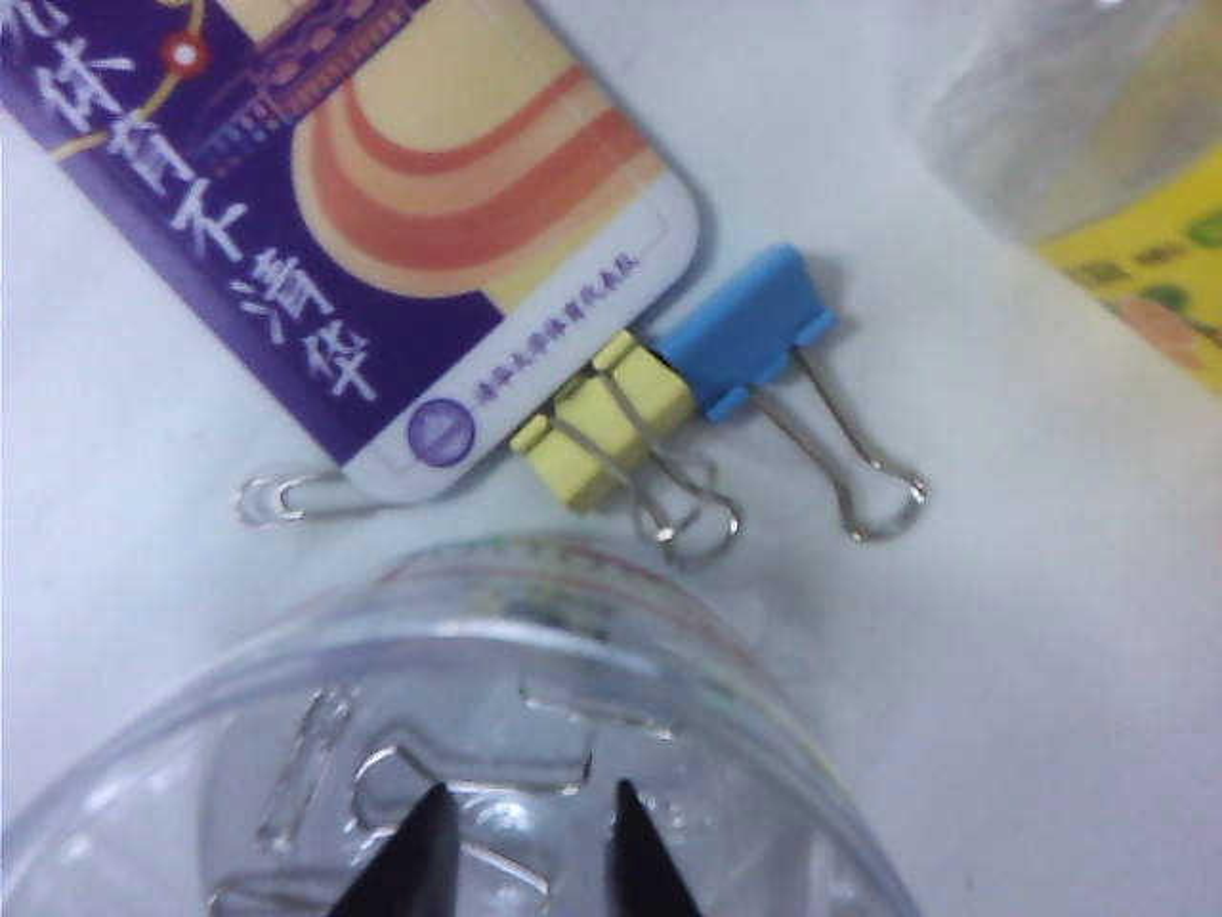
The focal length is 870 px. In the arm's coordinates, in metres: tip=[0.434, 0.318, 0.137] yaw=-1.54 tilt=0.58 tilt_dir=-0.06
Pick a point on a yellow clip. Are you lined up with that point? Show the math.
Yellow clip: pixel (569, 469)
Spot straight below the gripper: (555, 694)
Offset right in the image ≈ 0.002 m
Offset up in the image ≈ 0.036 m
Image right, in the arm's axes = (cos(yaw), sin(yaw)) = (cos(-1.54), sin(-1.54)) = (0.031, -1.000)
Image up, in the arm's axes = (-sin(yaw), cos(yaw)) = (1.000, 0.031)
Move = offset right × image right + offset up × image up = 0.002 × (0.031, -1.000) + 0.036 × (1.000, 0.031) = (0.036, -0.001) m
New position = tip + move = (0.434, 0.318) + (0.036, -0.001) = (0.470, 0.317) m
Distance to move = √(0.036² + (-0.001)²) = 0.036 m
Lined up (within 0.02 m)? 0.036 ≥ 0.02, so no
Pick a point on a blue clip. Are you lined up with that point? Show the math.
Blue clip: pixel (736, 344)
Spot straight below the gripper: (555, 694)
Offset right in the image ≈ 0.028 m
Offset up in the image ≈ 0.055 m
Image right, in the arm's axes = (cos(yaw), sin(yaw)) = (cos(-1.54), sin(-1.54)) = (0.031, -1.000)
Image up, in the arm's axes = (-sin(yaw), cos(yaw)) = (1.000, 0.031)
Move = offset right × image right + offset up × image up = 0.028 × (0.031, -1.000) + 0.055 × (1.000, 0.031) = (0.056, -0.026) m
New position = tip + move = (0.434, 0.318) + (0.056, -0.026) = (0.490, 0.292) m
Distance to move = √(0.056² + (-0.026)²) = 0.062 m
Lined up (within 0.02 m)? 0.062 ≥ 0.02, so no
